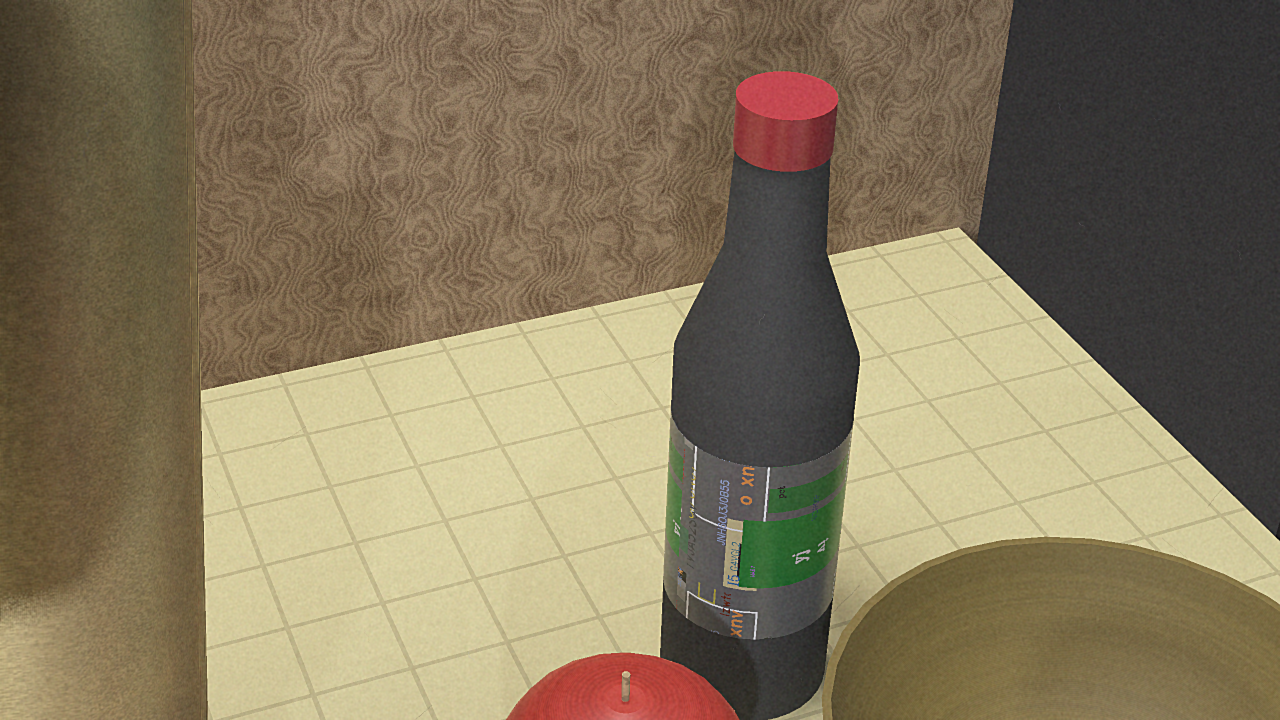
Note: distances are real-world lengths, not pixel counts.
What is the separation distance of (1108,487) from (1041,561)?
4.60 inches

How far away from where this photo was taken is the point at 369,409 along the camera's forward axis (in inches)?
32.11

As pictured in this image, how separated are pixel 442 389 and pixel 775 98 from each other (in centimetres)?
30.6

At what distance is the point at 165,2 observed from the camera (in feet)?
1.11

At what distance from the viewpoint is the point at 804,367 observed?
0.59m

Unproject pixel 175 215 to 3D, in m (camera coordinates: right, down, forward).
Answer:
(-0.086, -0.027, 0.355)

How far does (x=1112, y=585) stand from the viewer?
2.237ft

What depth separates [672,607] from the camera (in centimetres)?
66.7

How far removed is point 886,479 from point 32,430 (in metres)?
0.49

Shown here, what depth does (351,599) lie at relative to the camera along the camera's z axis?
0.72m

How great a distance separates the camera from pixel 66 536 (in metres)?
0.36

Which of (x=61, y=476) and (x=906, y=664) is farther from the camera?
(x=906, y=664)

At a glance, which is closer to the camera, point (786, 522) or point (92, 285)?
point (92, 285)

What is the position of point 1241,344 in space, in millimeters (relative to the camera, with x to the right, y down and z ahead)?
(656, -17, 2105)

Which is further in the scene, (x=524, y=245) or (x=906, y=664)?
(x=524, y=245)

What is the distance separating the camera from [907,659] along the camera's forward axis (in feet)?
2.17

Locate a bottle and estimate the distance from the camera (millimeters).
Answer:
[762, 418], 598 millimeters

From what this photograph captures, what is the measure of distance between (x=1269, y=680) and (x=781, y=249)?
0.24 metres
